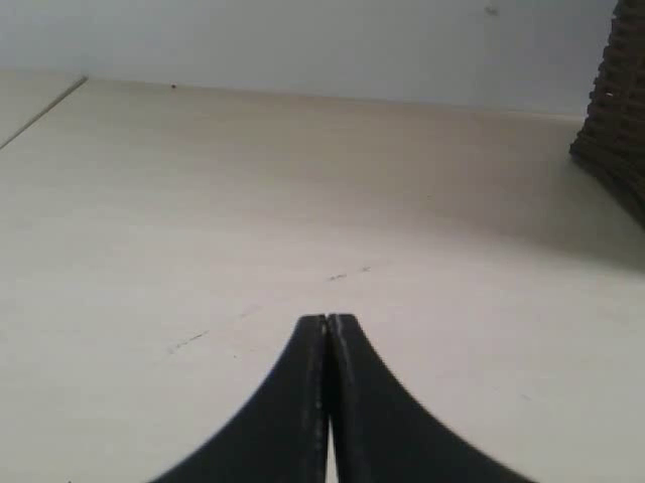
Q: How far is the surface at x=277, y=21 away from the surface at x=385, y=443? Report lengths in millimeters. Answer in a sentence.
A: The distance from the surface at x=277, y=21 to the surface at x=385, y=443 is 613 millimetres.
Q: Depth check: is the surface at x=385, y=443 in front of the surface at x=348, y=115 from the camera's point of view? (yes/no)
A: Yes.
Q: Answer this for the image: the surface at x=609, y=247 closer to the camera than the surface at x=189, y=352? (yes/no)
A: No.
